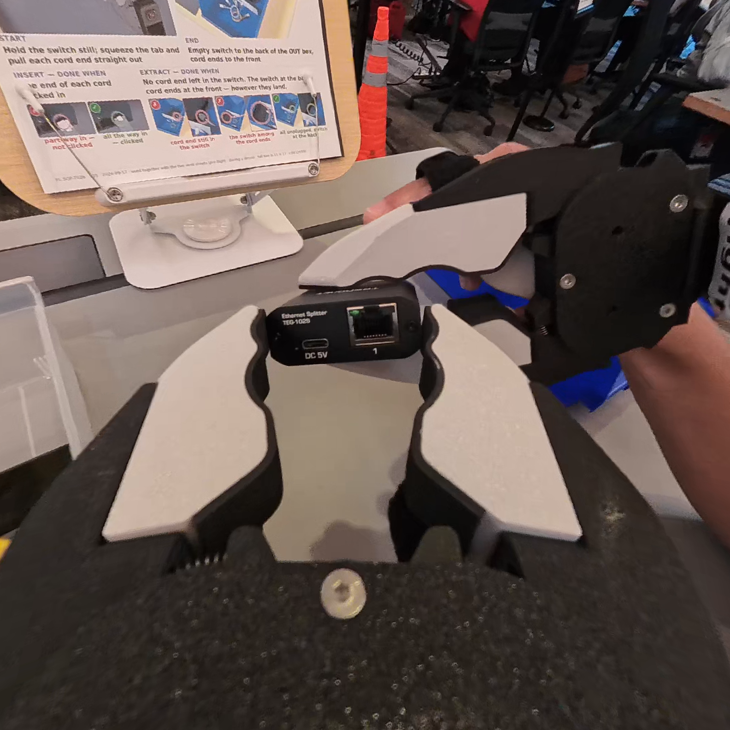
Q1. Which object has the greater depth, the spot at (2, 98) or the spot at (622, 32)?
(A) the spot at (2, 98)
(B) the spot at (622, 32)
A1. B

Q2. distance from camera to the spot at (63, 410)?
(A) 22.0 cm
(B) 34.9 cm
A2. A

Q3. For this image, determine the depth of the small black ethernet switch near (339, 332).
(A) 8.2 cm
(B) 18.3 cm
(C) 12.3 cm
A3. C

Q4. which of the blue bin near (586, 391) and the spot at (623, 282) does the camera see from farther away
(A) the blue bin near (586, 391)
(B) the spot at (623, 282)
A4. A

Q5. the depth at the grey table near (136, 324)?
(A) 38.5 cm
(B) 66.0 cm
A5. A

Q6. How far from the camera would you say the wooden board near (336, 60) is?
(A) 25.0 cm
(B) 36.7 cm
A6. B

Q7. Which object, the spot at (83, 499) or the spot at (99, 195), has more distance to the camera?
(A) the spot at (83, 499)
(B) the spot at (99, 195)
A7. B

